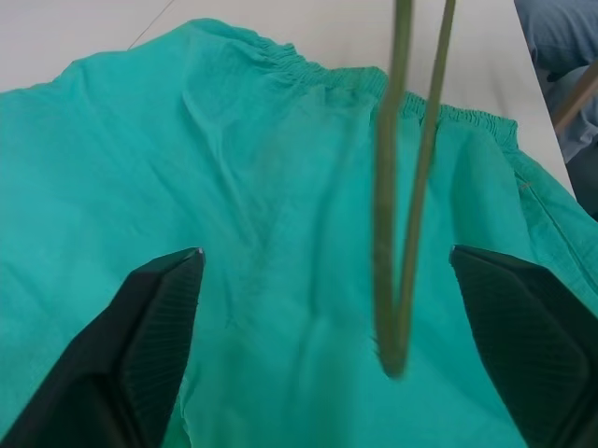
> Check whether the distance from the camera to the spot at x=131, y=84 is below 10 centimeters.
no
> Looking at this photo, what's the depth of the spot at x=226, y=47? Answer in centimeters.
28.7
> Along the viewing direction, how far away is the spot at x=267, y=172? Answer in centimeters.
23.5
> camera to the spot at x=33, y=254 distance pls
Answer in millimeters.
202
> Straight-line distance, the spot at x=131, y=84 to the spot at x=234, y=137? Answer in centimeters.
10.2
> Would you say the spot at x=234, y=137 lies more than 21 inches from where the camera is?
no
